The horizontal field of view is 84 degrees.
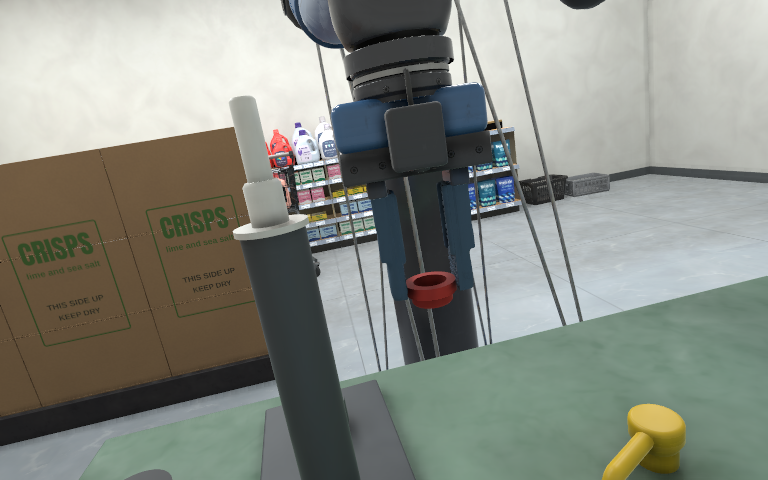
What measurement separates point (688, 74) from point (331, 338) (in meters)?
4.418

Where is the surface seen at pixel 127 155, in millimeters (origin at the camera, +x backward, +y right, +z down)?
(-1605, -965, -318)

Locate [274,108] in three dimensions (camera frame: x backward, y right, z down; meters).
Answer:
(-4.101, -1.053, -1.264)

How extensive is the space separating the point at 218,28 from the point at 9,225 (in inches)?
116.39

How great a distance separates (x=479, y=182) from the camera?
4092mm

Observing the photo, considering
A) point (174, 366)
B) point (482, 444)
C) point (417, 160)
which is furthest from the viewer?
point (174, 366)

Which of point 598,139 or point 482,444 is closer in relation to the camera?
point 482,444

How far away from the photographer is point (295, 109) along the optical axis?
4.136 m

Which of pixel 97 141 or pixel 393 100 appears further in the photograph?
pixel 97 141

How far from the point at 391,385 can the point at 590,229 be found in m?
3.270

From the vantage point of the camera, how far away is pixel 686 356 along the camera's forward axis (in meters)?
0.359

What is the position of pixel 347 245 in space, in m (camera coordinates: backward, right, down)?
(-4.003, -0.343, 0.052)

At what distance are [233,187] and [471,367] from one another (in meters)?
1.502

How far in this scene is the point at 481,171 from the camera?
4.009m

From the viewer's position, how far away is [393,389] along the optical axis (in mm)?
384

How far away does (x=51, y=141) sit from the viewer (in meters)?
3.834

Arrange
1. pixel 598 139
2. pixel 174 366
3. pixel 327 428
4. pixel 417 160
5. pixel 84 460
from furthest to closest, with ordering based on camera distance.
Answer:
1. pixel 598 139
2. pixel 174 366
3. pixel 84 460
4. pixel 417 160
5. pixel 327 428

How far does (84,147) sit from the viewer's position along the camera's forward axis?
3.889m

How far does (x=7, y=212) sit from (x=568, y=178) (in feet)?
15.221

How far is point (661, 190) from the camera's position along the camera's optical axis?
408.0cm

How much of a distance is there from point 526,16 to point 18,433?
4.969 metres

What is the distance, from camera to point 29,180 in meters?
1.566

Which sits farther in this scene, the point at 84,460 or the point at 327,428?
the point at 84,460
